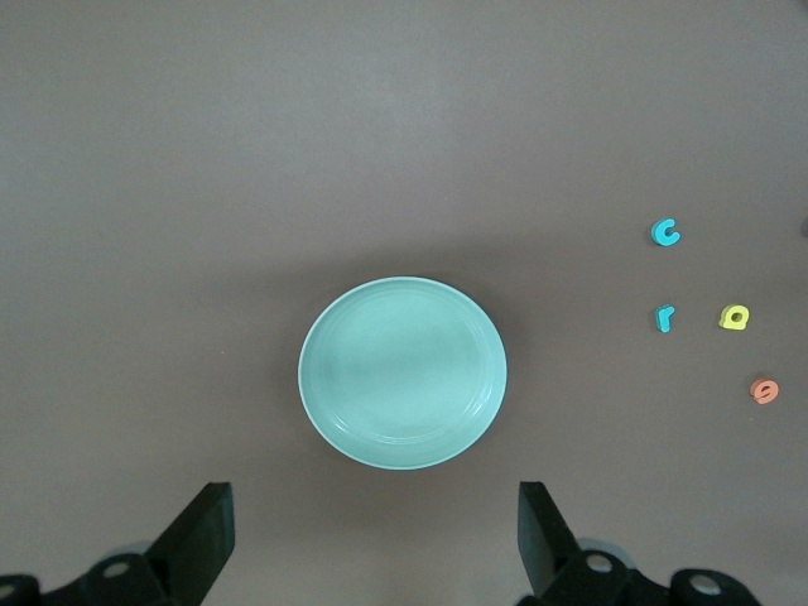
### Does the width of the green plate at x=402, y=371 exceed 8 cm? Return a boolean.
true

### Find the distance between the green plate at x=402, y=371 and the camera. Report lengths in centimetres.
48.3 cm

